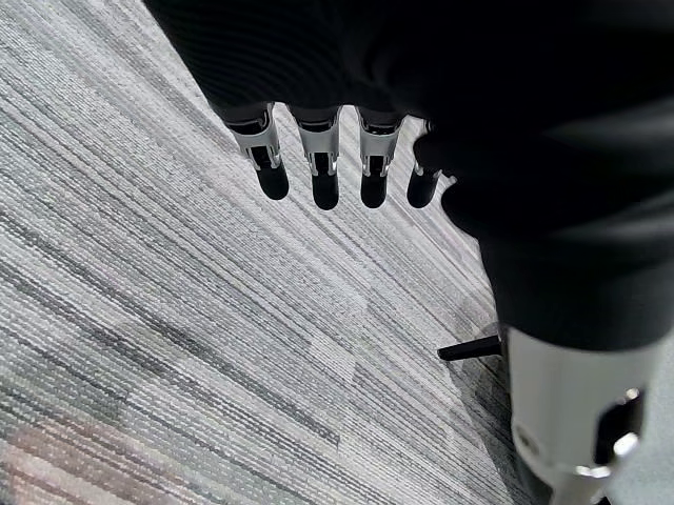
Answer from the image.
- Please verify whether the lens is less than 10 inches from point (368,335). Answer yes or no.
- No.
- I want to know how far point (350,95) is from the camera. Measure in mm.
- Approximately 77 millimeters.
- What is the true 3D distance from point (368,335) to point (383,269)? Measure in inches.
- Just about 6.5 inches.
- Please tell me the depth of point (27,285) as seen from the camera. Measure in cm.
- Roughly 24.6 centimeters.
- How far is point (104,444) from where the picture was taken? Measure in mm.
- Around 242 millimeters.
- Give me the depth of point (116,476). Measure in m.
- Maybe 0.241 meters.
